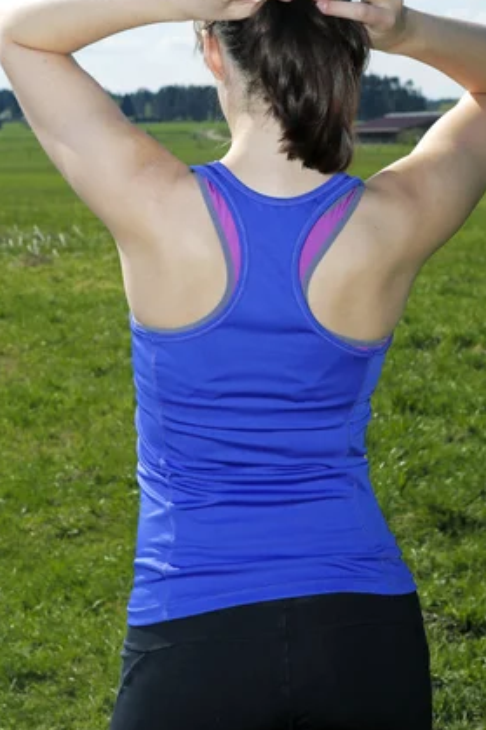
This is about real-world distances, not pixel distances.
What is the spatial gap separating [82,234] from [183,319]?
28.4 metres

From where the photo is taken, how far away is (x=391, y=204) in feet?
8.56

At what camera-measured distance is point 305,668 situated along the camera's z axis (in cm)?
243

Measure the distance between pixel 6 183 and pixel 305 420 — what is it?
6741 centimetres

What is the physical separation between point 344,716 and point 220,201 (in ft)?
3.02

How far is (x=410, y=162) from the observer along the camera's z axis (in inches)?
108

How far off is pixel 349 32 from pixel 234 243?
425 mm

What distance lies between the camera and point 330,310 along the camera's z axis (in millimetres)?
2499

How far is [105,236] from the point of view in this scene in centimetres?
3027

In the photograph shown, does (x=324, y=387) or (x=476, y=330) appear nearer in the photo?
(x=324, y=387)

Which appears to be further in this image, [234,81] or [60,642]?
[60,642]

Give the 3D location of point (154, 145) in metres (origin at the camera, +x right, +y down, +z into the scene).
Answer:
(-0.16, -0.39, 2.49)

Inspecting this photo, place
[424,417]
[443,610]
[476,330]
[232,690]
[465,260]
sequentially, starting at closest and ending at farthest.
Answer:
[232,690]
[443,610]
[424,417]
[476,330]
[465,260]

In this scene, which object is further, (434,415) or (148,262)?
(434,415)

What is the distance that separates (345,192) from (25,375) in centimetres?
1219

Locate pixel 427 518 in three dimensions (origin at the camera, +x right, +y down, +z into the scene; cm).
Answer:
(117, 97, 891)

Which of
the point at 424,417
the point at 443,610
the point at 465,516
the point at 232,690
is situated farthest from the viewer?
the point at 424,417

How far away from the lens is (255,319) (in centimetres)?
244

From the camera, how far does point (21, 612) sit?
7.88 meters

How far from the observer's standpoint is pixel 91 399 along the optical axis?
13.0 meters

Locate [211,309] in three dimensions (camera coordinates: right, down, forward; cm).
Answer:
(-5, -10, 245)

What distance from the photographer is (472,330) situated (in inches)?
605

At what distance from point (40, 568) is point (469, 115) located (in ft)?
20.2
